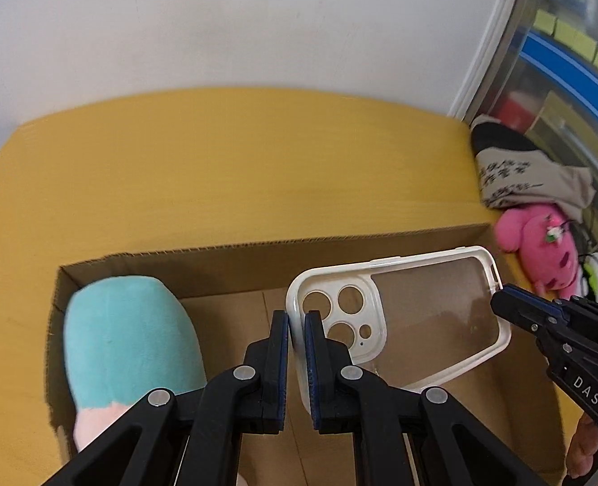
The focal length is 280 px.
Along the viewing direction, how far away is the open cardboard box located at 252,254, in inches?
Roughly 8.6 in.
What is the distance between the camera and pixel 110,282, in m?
Roughly 0.135 m.
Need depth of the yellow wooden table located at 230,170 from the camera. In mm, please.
Roughly 371 mm.
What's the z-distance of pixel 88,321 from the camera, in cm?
Roughly 11.7 cm.
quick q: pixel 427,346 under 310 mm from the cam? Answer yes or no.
Yes.
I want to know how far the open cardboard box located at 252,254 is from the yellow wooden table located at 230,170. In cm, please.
Roughly 19.9 cm.
